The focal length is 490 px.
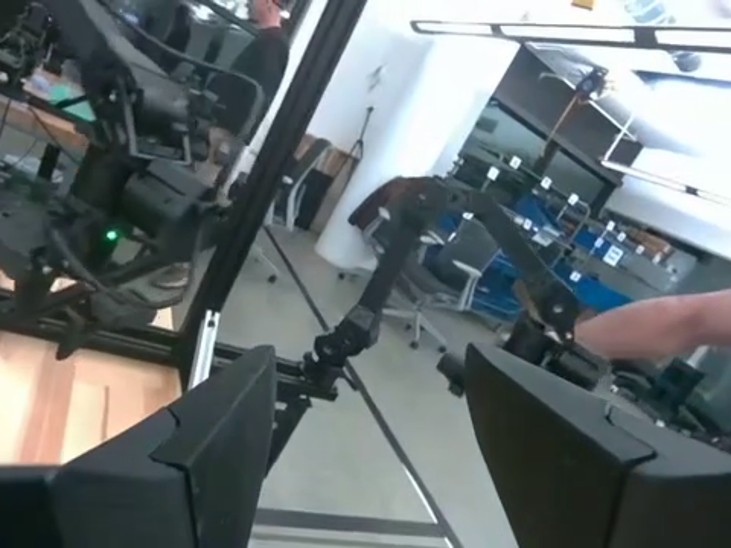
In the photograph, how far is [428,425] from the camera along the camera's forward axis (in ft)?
9.875

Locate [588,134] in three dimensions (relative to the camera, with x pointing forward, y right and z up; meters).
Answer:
(4.957, 2.170, 1.359)

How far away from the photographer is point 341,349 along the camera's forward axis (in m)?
0.837

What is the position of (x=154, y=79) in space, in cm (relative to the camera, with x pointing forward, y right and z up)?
(41.3, -18.2, 16.7)

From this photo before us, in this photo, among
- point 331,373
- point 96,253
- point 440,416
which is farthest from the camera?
point 440,416

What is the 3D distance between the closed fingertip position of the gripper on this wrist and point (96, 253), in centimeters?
40.6

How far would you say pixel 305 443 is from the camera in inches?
88.38

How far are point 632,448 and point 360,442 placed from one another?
2.566 metres

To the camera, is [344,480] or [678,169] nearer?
[344,480]

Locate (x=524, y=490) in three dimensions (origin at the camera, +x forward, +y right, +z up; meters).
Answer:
(0.083, 0.026, -0.036)

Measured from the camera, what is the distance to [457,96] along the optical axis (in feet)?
14.448

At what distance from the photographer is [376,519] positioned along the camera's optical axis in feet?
6.657

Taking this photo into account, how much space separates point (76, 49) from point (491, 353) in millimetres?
469

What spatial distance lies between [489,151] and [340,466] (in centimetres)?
370.3

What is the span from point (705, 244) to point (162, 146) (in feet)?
17.575

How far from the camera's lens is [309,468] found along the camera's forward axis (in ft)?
6.906

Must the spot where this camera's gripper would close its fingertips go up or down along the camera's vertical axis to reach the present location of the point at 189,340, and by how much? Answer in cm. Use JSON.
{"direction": "down", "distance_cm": 7.8}

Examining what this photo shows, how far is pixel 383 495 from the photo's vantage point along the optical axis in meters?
2.196

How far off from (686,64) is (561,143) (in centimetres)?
126.7

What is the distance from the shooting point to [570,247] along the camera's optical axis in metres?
5.092

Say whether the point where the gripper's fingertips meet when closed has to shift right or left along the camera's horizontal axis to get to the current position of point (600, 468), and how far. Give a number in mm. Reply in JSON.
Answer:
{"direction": "right", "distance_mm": 27}

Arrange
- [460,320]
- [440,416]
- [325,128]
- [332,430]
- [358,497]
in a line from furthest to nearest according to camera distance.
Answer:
[460,320]
[325,128]
[440,416]
[332,430]
[358,497]

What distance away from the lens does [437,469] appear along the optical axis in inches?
102.60

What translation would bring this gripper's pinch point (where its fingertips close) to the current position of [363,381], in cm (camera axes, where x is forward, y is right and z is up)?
(301.2, -2.1, -65.9)

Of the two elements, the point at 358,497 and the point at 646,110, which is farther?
the point at 646,110

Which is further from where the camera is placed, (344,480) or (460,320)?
(460,320)

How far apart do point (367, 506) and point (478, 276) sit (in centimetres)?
246.3
